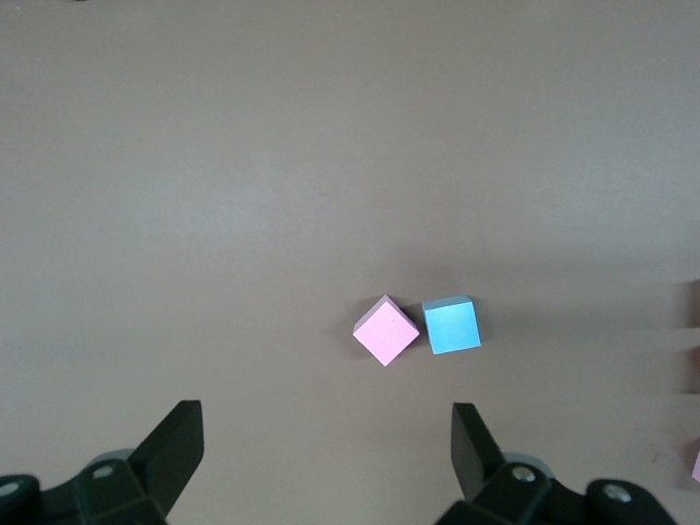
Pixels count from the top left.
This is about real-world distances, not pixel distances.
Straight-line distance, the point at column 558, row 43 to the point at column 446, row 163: 8.5 in.
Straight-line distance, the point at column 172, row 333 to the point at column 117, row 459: 21.9 in.
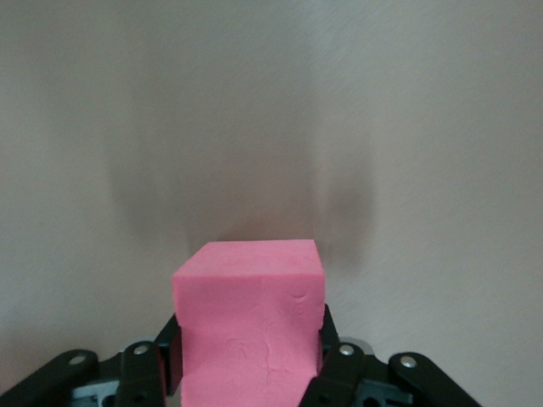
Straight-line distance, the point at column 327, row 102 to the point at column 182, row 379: 5.7 in.
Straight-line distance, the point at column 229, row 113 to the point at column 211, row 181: 1.5 in.
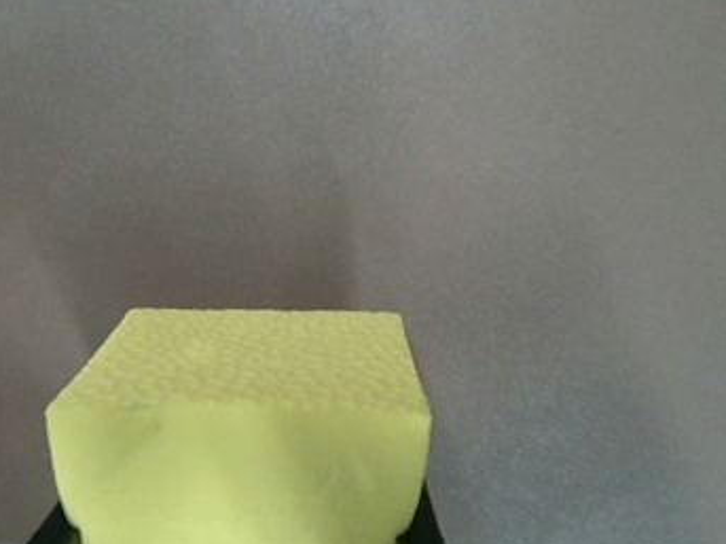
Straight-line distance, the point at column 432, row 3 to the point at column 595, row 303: 3.5 in.
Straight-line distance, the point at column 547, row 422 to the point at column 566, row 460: 0.5 in.
